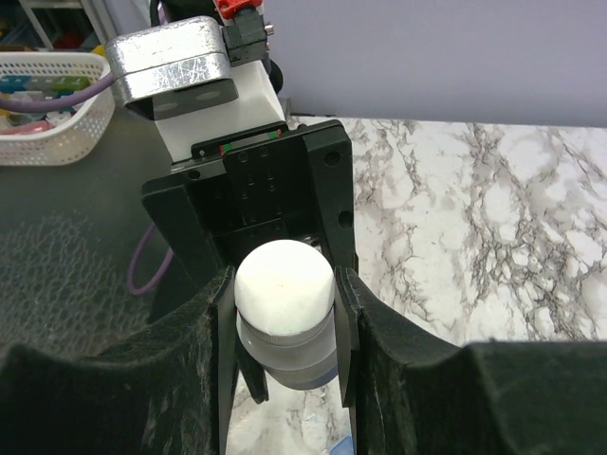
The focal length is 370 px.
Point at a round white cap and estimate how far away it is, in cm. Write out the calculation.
Location: (285, 282)
Edge pixels: (284, 240), (284, 336)
Span in pixels = 336 - 240 = 96 px
Real span: about 3.7 cm
Depth = focal length * real span / span in pixels = 370 * 3.7 / 96 = 14.3 cm
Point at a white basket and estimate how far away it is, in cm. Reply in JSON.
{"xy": [68, 142], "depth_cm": 60.5}
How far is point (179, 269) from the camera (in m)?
0.511
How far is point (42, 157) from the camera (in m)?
0.617
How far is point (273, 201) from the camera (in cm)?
20.3
